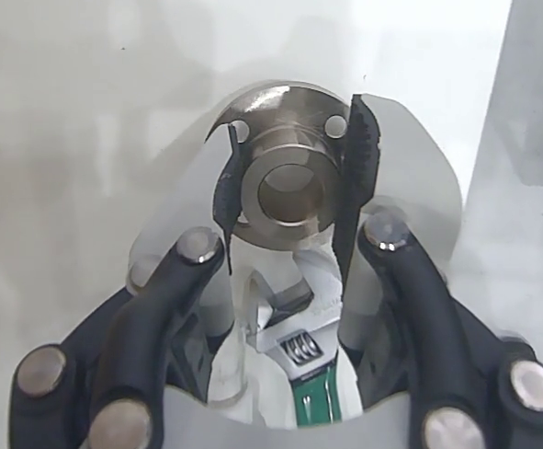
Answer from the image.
what is distance of the point at x=288, y=274 to the camera
I need it in m. -> 0.168 m.
Now find how far the point at x=412, y=109 is from the point at x=23, y=57. I need it in m. -> 0.134 m.
Distance, the point at x=525, y=199 to the point at x=230, y=385 (m)? -> 0.743 m.
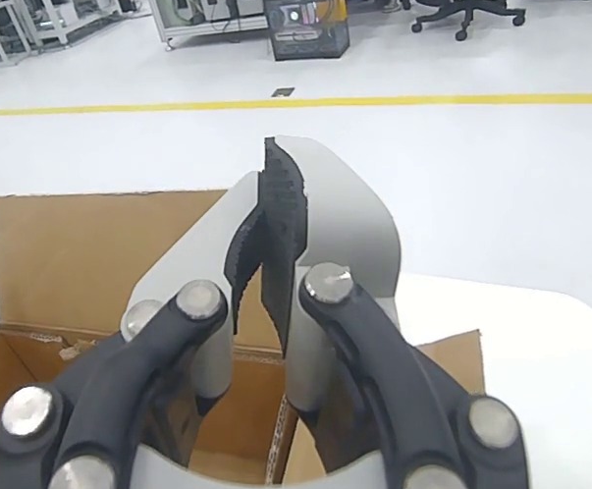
what is distance of the point at x=330, y=32 to the camera
I need it in m. -> 2.738 m.
Now find how far the point at x=379, y=382 is from the point at x=330, y=32. I need it in m. -> 2.968 m.
Distance, the point at x=99, y=460 to the point at x=210, y=71 (m)? -> 3.195 m.
